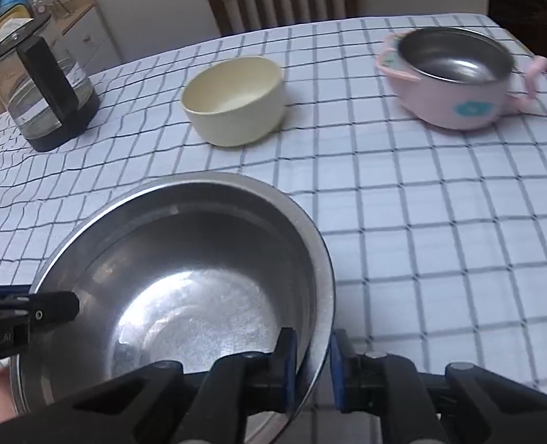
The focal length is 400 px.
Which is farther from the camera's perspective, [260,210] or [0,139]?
[0,139]

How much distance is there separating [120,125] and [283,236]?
41.8cm

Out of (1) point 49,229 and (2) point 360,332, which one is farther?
(1) point 49,229

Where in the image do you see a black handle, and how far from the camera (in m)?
(50, 79), 0.422 m

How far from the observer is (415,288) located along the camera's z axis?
275 mm

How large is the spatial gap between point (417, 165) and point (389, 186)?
0.037 m

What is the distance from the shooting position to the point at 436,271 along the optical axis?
0.279 m

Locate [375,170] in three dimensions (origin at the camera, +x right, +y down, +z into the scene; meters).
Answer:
(0.093, -0.049, 0.356)

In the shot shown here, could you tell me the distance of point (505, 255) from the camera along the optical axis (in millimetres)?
271

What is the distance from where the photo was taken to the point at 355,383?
92 millimetres

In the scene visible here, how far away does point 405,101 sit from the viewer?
367mm

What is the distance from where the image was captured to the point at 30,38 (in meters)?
0.408

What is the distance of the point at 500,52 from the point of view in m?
0.338

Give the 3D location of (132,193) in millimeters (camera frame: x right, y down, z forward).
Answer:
(-80, -17, 215)

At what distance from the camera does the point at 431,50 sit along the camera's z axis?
378 millimetres

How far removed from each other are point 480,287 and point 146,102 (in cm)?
48.7

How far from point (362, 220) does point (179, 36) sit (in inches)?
45.87

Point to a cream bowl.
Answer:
[233,100]

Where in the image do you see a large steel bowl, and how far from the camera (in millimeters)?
(194, 285), 218 millimeters

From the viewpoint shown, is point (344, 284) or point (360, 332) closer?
point (360, 332)
